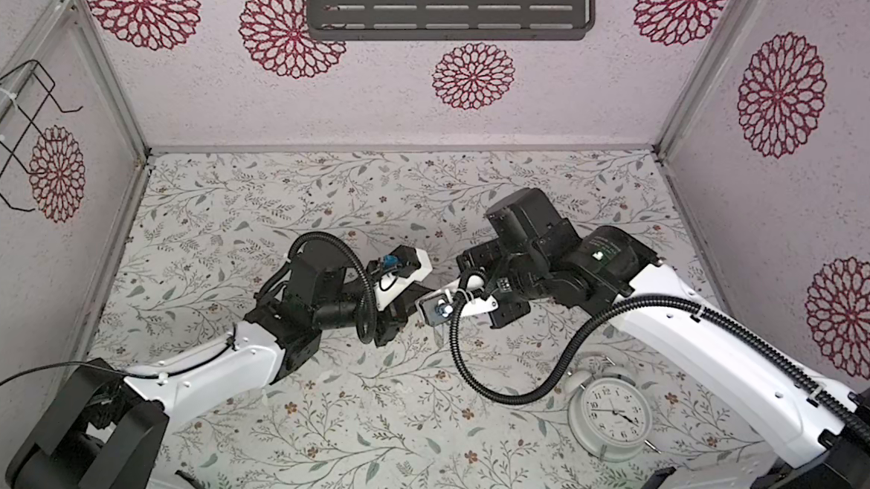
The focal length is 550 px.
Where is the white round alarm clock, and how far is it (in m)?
(610, 418), 0.826 m
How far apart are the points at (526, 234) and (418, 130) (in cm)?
71.0
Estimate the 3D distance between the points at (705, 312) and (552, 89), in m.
0.78
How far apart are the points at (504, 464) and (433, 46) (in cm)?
74.7
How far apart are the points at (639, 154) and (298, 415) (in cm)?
91.5
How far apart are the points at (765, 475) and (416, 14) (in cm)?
77.9
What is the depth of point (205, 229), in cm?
110.7
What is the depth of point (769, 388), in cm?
43.3
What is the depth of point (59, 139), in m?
0.99
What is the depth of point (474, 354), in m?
0.93
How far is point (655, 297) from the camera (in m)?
0.49
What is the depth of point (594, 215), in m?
1.13
